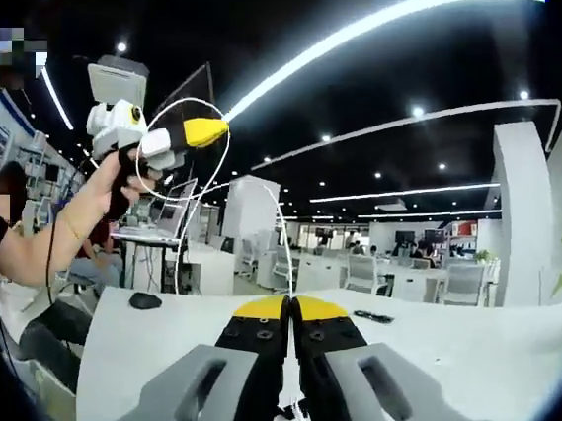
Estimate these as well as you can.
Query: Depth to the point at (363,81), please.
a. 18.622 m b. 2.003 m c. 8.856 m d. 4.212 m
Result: b. 2.003 m
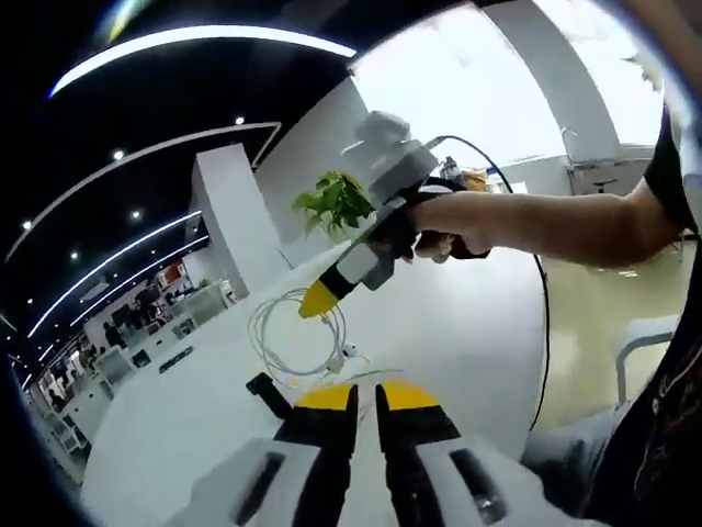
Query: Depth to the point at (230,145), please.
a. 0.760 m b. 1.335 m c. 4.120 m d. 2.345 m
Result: d. 2.345 m
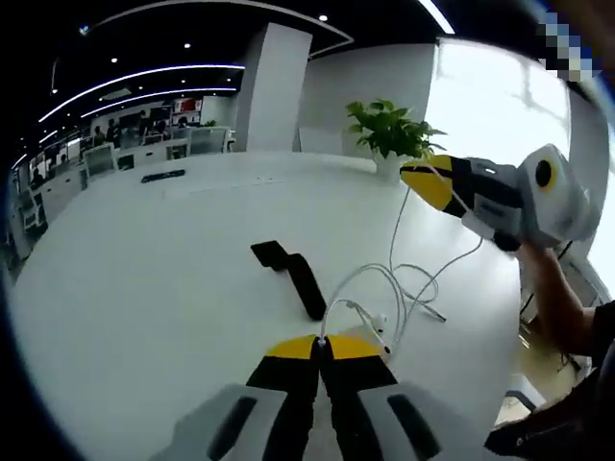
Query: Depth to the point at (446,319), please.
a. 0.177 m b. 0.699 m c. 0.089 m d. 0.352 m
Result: a. 0.177 m
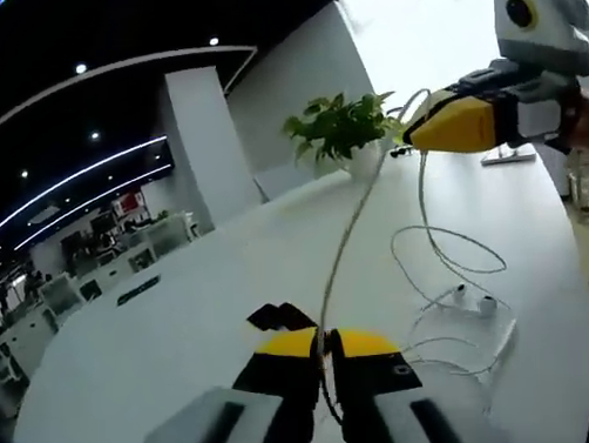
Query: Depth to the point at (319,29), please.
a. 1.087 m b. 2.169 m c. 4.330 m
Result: b. 2.169 m
